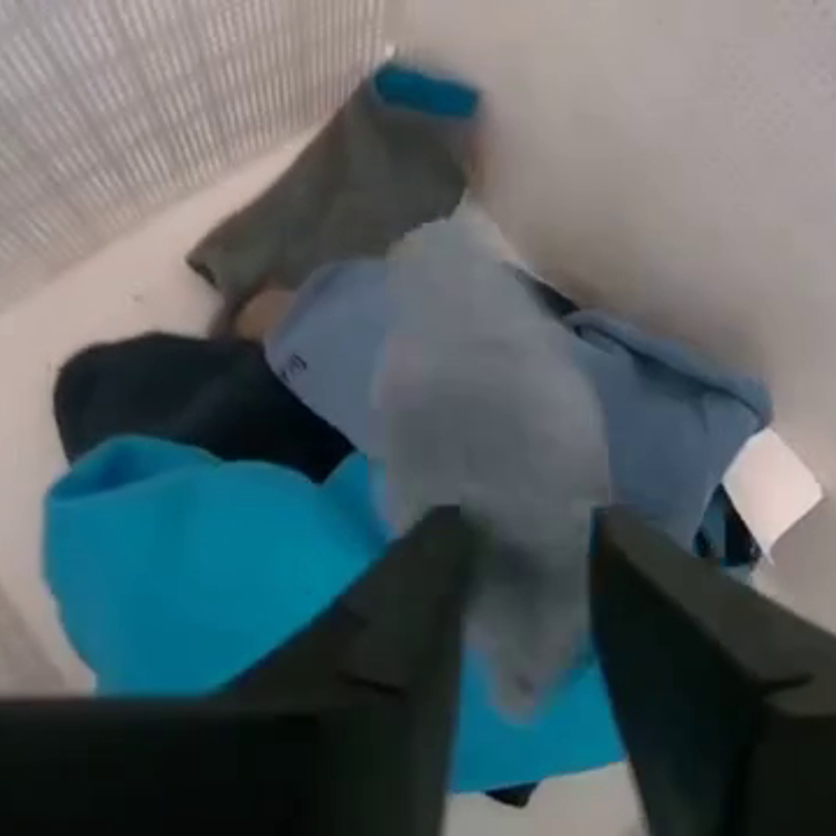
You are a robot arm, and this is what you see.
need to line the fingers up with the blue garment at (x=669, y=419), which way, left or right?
right
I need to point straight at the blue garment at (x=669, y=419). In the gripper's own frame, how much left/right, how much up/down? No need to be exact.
right by 6 cm / down by 3 cm
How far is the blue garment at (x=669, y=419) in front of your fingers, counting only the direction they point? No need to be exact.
about 14 cm
